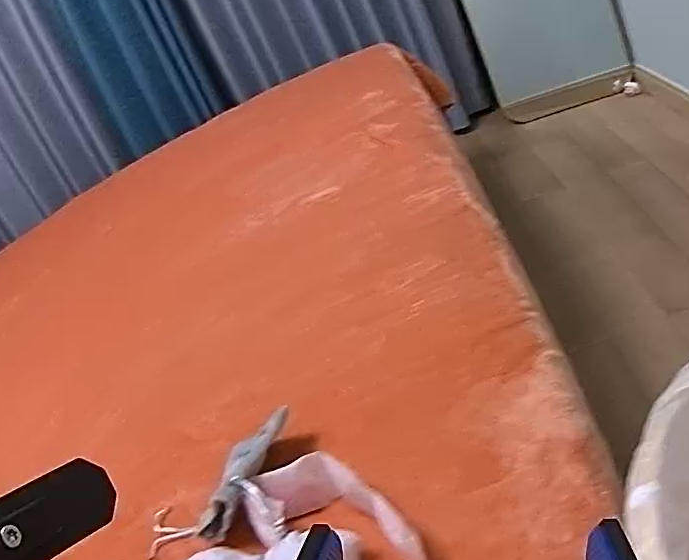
Looking through the camera, the spot at pixel [38, 135] is about 2.02m away.
The estimated depth of the spot at pixel [370, 296] from the camera is 0.56m.
Comparing the spot at pixel [371, 321] and the spot at pixel [652, 124], the more distant object is the spot at pixel [652, 124].
For the spot at pixel [451, 342] versus the spot at pixel [591, 127], closer to the camera is the spot at pixel [451, 342].
The distance from the spot at pixel [451, 342] to the spot at pixel [153, 77] is 1.79m.
The range from the camera to the spot at pixel [153, 77] is 1.93m.
The segment joining the spot at pixel [652, 124] and the spot at pixel [371, 321] has a length of 1.48m.
